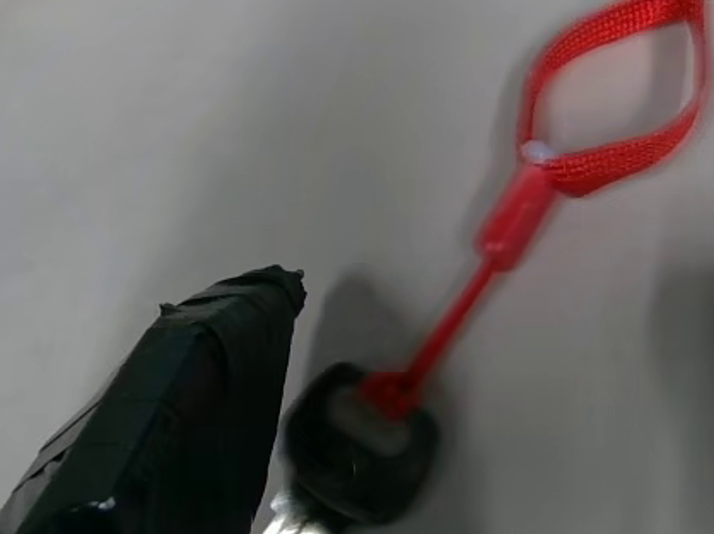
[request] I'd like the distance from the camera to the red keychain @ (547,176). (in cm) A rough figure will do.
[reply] 11
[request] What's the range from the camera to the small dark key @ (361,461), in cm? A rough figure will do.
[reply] 10
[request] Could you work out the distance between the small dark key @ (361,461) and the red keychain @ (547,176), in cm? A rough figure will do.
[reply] 5
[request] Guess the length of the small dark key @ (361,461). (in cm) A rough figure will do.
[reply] 2
